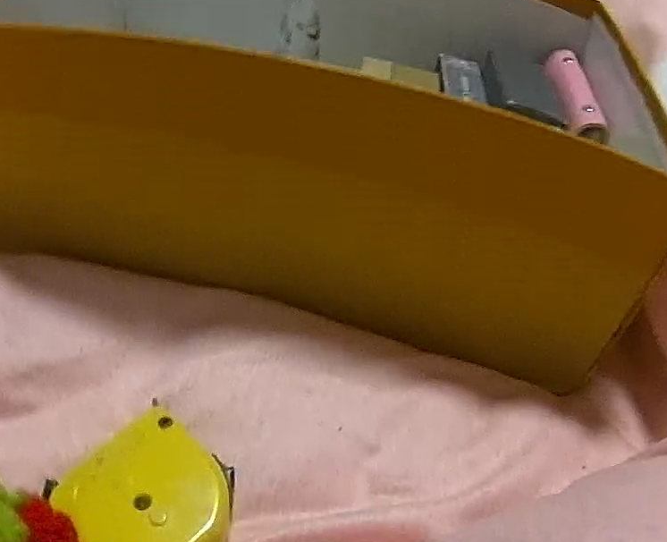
Estimate how far from the lens the pink cylinder at <576, 89> is. Roughly is fine.
Answer:
329 millimeters
Find the distance between the pink cylinder at <576, 89> and the tape measure at <145, 506>. Roughly is fine.
Answer:
288 millimeters
Is point <439, 355> further away from the camera than point <21, 462>?
Answer:
yes
Relative to the camera, is point <192, 10> farther off than the tape measure at <145, 506>?
Answer:
yes
Say which is nearer to the lens: point <174, 313> or point <46, 95>.
Answer:
point <46, 95>
For this image, determine the depth of point <107, 179>. Roughly is fine.
Answer:
241 millimeters
